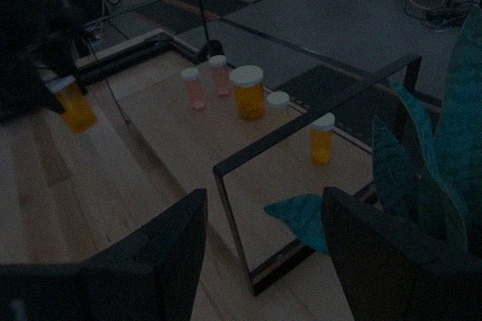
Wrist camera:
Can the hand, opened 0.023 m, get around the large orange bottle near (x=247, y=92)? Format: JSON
{"result": false}
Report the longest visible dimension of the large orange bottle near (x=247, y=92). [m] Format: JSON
{"result_m": 0.076}
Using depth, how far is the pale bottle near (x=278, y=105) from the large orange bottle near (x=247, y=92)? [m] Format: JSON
{"result_m": 0.055}
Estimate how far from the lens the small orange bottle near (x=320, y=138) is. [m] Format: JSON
{"result_m": 0.349}
